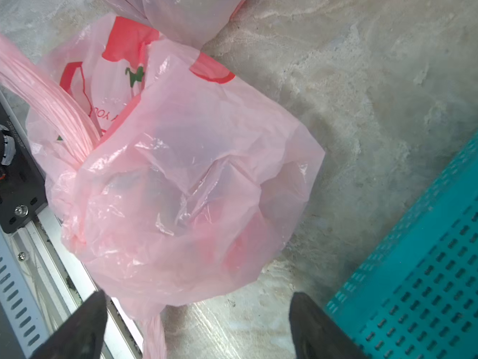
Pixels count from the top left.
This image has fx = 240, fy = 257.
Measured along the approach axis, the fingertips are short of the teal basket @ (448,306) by 6.0 centimeters.
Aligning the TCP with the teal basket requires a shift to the right.
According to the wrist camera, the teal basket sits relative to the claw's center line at 8.3 centimeters down.
